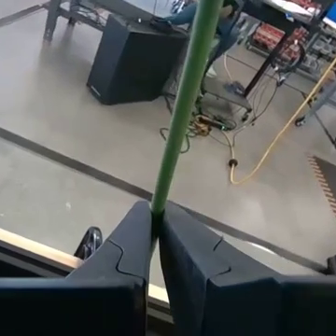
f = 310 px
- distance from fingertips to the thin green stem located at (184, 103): 44 millimeters
